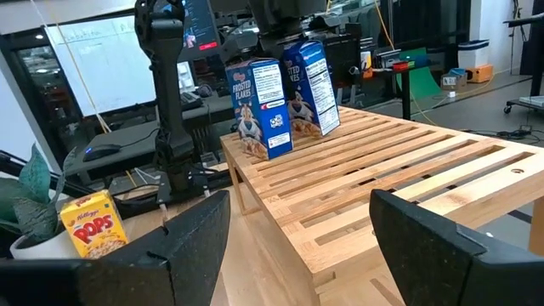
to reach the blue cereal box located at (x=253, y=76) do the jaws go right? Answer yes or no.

No

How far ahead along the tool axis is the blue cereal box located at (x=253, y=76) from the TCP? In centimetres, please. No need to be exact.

~25 cm

